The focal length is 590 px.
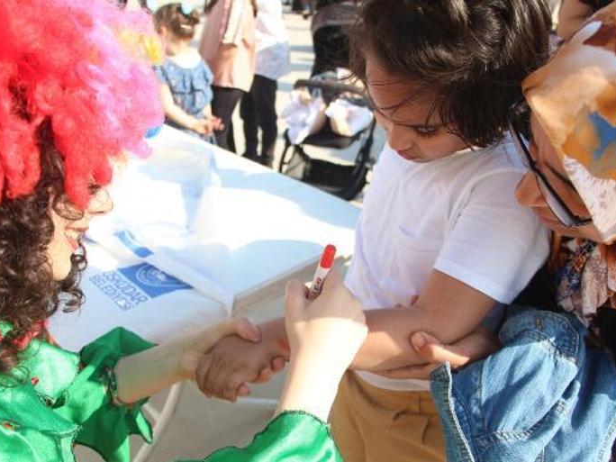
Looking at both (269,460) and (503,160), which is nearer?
(269,460)

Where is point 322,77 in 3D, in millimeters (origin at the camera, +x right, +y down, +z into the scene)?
(75, -775, 2981)

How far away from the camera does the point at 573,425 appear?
832mm

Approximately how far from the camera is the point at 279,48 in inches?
147

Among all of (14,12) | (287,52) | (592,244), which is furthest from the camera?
(287,52)

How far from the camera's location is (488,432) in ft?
2.77

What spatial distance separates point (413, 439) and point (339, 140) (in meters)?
2.10

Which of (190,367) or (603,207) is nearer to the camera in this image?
(603,207)

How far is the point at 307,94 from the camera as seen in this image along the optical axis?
2943 millimetres

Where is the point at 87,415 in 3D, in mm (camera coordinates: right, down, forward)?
(-372, 312, 994)

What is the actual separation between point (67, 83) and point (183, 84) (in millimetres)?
2516

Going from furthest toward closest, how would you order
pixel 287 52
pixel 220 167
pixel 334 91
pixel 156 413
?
pixel 287 52 > pixel 334 91 > pixel 220 167 > pixel 156 413

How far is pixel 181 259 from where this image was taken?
1435mm

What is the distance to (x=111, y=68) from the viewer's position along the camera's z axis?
26.5 inches

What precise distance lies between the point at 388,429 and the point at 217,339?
360mm

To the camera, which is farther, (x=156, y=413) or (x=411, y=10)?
(x=156, y=413)

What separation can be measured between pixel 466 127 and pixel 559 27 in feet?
4.41

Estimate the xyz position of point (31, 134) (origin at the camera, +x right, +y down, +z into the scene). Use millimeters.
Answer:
(-284, -99, 602)

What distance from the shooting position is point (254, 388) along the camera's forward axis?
212 centimetres

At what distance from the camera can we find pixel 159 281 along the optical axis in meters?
1.39

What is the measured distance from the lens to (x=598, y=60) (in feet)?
2.19

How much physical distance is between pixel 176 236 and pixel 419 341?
81 centimetres

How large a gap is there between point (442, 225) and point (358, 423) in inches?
18.3
